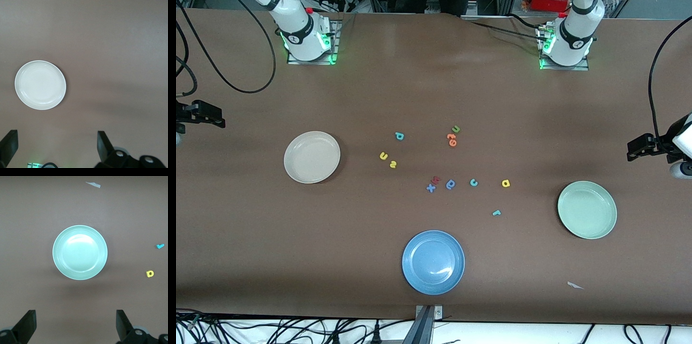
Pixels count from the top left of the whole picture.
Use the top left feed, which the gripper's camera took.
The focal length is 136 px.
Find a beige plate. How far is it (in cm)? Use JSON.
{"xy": [40, 85], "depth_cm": 53.9}
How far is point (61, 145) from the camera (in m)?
0.622
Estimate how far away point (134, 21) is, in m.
0.467
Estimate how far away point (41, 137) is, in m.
0.616
